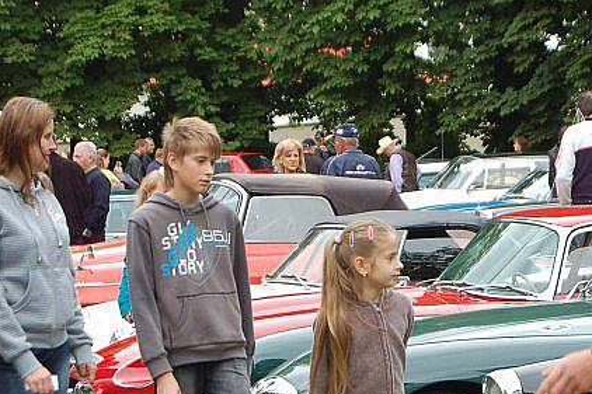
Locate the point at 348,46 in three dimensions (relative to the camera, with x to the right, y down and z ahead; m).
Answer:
(1.21, -3.47, 31.64)

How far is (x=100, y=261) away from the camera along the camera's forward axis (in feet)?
41.7

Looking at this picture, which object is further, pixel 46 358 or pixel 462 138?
pixel 462 138

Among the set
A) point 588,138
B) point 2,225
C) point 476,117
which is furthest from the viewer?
point 476,117

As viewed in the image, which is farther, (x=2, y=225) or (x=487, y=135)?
(x=487, y=135)

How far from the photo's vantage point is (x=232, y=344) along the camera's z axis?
216 inches

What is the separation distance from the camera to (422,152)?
34.6 m

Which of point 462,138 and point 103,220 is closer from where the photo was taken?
point 103,220

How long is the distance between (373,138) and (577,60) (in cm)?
820

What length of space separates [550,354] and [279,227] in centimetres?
565

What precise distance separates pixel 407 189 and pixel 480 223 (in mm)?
12699

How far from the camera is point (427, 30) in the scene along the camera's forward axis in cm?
2996

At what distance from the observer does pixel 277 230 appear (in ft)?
38.9

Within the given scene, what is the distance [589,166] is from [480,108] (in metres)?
17.7

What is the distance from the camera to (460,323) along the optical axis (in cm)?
693

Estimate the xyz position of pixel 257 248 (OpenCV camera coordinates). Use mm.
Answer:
(-327, 443, 11749)

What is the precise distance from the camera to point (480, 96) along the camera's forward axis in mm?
29120

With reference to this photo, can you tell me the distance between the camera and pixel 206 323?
214 inches

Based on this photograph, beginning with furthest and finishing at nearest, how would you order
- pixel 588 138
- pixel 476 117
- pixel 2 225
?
pixel 476 117
pixel 588 138
pixel 2 225

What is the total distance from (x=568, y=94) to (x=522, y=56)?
57.7 inches

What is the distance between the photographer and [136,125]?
113ft

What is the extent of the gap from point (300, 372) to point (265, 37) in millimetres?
26503

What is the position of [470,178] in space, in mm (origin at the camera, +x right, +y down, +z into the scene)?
(2760, -289, 21538)
